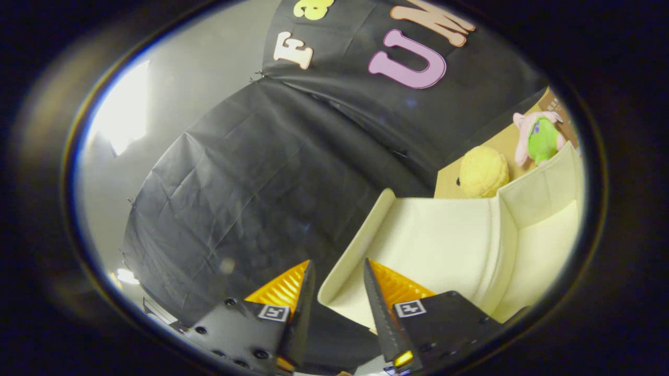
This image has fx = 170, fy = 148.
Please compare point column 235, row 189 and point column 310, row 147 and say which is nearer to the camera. Point column 235, row 189.
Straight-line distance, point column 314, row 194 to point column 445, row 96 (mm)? About 751 mm.
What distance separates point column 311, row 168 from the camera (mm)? About 693 mm.
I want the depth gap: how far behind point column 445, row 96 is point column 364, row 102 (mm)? About 256 mm.
